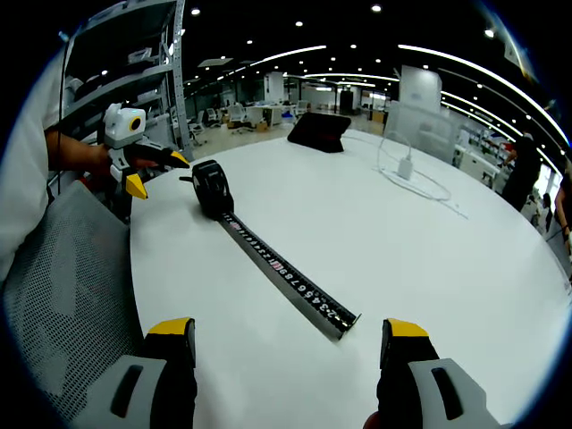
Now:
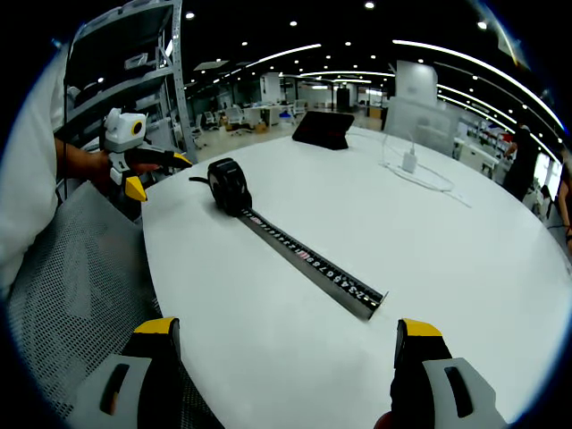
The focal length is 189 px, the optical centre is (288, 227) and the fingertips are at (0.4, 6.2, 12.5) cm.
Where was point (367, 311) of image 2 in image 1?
[337, 332]
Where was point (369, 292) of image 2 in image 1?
[341, 311]
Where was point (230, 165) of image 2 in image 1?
[212, 168]
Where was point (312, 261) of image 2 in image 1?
[285, 273]
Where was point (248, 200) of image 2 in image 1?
[229, 204]
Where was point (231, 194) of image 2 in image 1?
[212, 197]
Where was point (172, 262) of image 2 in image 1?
[151, 264]
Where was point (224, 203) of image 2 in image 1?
[205, 206]
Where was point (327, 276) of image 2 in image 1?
[298, 291]
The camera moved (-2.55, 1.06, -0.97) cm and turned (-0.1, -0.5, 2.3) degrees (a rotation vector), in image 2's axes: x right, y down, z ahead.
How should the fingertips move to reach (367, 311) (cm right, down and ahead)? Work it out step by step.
In image 1: (337, 332)
Lens distortion: too large to triangulate
Estimated depth ≈ 15.1 cm
Right of the camera ≈ 7.3 cm
Down from the camera ≈ 7.7 cm
Offset = (right, down, depth) − fingertips = (7.3, 7.7, 15.1) − (0.4, 6.2, 12.5) = (6.9, 1.5, 2.6) cm
Between the fingers? no
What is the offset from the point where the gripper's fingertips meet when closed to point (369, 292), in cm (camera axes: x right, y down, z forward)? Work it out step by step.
In image 1: (341, 311)
Lens distortion: too large to triangulate
Estimated depth ≈ 16.3 cm
Right of the camera ≈ 7.7 cm
Down from the camera ≈ 6.2 cm
Offset = (right, down, depth) − fingertips = (7.7, 6.2, 16.3) − (0.4, 6.2, 12.5) = (7.3, 0.0, 3.8) cm
Between the fingers? no
